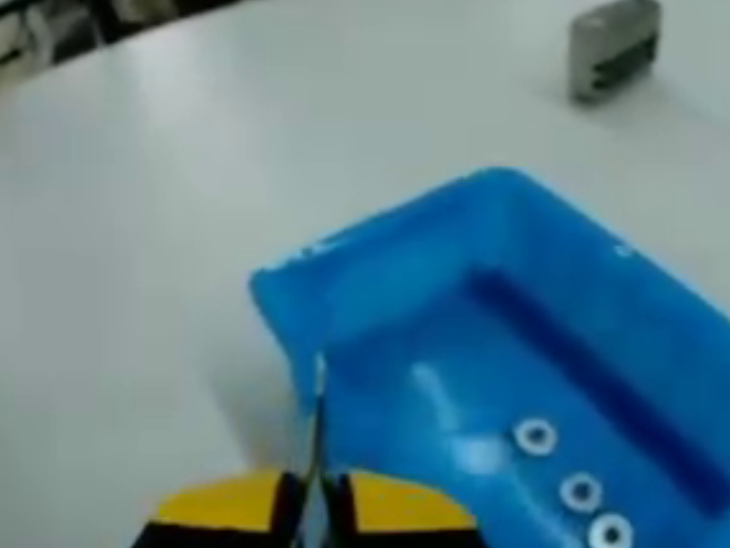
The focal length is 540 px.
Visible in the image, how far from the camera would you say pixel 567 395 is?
20.1cm

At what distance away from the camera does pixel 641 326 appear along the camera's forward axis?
0.600 feet

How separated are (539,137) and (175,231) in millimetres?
248

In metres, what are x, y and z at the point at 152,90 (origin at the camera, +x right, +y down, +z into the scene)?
(-0.208, -0.177, 0.477)

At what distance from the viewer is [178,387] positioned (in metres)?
0.220

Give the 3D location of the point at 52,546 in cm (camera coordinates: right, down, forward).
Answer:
(-11.4, 10.9, 16.2)

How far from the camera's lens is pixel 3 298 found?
26.7 centimetres

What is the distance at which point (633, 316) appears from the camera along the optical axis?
0.185m

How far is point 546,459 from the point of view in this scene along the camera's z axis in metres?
0.183

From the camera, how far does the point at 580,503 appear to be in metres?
0.166

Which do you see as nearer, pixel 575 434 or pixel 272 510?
pixel 272 510

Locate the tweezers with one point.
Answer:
(316, 426)

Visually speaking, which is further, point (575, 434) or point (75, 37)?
point (75, 37)

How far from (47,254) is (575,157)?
344 millimetres

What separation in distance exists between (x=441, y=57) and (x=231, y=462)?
406 millimetres

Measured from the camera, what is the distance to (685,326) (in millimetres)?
165

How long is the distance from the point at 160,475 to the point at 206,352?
0.064 m

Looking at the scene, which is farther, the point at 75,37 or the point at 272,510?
the point at 75,37
